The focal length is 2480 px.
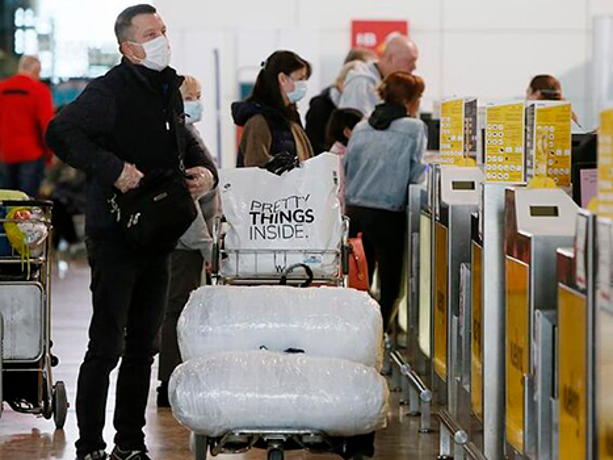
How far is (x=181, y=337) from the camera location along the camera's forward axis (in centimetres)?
807

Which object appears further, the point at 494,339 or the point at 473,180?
the point at 473,180

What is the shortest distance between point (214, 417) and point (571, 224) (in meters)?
1.24

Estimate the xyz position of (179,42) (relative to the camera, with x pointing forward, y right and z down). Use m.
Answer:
(22.50, -1.16, -1.70)

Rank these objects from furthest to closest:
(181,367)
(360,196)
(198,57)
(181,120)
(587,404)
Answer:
(198,57)
(360,196)
(181,120)
(181,367)
(587,404)

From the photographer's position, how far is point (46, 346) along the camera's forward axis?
424 inches

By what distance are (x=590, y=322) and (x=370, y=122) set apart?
7.34 metres

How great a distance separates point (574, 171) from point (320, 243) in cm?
166

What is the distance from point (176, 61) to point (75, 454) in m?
12.6

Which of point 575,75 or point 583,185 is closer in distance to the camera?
point 583,185

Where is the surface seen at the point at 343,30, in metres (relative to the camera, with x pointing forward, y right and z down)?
(22.87, 0.34, -1.83)

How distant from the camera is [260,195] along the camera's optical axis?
998cm

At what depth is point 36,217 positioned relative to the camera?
10.7 metres

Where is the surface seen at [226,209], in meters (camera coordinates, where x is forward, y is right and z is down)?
(9.98, -0.32, -0.08)

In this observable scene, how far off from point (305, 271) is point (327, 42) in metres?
13.2

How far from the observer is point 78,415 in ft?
29.9

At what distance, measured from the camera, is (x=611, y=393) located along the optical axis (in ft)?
18.8

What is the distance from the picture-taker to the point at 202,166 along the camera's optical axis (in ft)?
31.2

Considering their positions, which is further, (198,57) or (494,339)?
(198,57)

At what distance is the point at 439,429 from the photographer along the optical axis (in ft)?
35.6

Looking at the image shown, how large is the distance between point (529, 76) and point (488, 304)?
15.2 meters

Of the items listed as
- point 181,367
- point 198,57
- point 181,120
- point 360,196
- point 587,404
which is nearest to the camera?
point 587,404

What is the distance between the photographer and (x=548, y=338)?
22.2 feet
